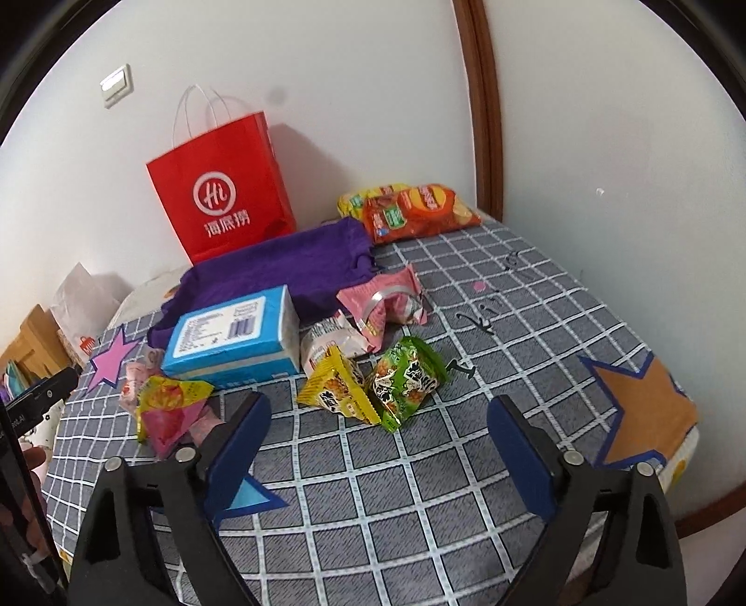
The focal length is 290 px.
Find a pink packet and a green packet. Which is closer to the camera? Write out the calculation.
Pink packet: at (392, 297), depth ~ 28.4 cm
Green packet: at (410, 371), depth ~ 22.0 cm
Compare the depths: 22.0 < 28.4
Closer: green packet
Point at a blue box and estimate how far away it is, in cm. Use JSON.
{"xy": [239, 341], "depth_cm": 25.6}
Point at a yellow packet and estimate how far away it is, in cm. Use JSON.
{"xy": [332, 388], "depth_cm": 21.5}
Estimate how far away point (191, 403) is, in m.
0.244
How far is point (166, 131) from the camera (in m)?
0.390
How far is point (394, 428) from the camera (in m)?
0.213
